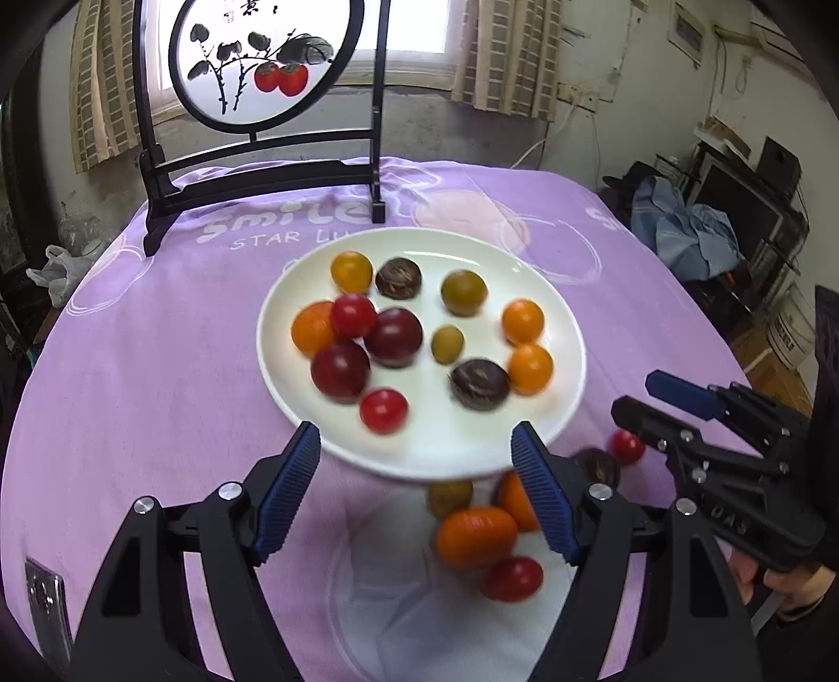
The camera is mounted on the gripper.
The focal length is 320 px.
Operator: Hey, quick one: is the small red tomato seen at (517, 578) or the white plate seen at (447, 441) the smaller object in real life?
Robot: The small red tomato.
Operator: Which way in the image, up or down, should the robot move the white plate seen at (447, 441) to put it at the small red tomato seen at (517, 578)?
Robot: Down.
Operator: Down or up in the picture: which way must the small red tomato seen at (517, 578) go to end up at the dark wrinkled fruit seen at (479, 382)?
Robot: Up.
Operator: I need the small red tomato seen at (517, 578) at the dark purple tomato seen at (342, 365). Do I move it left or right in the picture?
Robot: Left.
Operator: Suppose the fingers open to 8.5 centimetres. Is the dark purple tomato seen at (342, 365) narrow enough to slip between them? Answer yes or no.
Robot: Yes.
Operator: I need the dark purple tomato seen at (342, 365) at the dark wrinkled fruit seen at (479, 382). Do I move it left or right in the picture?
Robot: Right.
